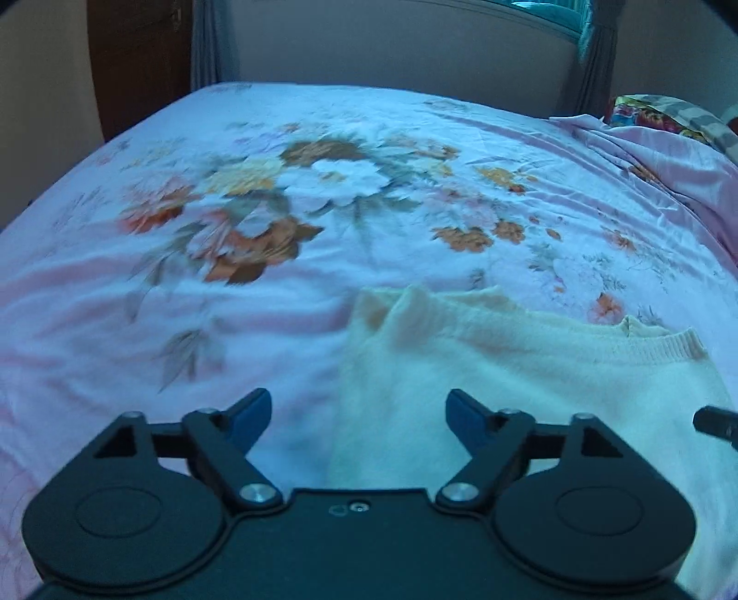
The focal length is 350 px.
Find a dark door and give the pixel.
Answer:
(138, 55)

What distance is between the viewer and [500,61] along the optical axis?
121.7cm

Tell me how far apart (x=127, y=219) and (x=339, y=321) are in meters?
0.301

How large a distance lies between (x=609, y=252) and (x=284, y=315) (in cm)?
39.1

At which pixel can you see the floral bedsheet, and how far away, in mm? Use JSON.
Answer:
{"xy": [276, 207], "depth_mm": 345}

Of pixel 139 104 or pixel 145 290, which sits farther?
pixel 139 104

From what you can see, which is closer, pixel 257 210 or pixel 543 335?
pixel 543 335

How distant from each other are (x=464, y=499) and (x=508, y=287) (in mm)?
257

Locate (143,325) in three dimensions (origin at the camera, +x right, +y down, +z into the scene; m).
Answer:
(-0.173, 0.009, 0.235)

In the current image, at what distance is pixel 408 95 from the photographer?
2.712 ft

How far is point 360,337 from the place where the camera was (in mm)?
223

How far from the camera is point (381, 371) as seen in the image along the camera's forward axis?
0.681 feet

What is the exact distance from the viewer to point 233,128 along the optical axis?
21.65 inches

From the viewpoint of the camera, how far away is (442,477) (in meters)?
0.167

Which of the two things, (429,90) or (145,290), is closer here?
(145,290)

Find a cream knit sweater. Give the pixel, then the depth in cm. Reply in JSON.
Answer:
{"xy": [530, 369], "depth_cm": 22.2}

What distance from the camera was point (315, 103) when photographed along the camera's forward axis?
0.699 m

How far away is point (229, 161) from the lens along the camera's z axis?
17.12 inches

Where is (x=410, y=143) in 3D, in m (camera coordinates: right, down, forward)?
(0.082, -0.274, 0.505)

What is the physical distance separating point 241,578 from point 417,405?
0.166 meters
